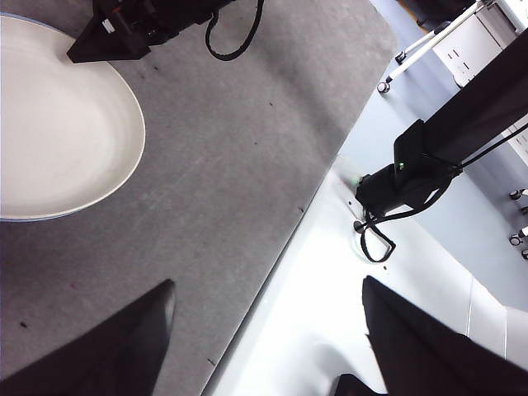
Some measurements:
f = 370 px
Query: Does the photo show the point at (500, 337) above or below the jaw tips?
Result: below
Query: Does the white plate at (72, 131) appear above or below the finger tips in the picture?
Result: above
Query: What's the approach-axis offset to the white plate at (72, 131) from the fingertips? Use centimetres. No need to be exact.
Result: 24
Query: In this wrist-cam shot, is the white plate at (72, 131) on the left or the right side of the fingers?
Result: left
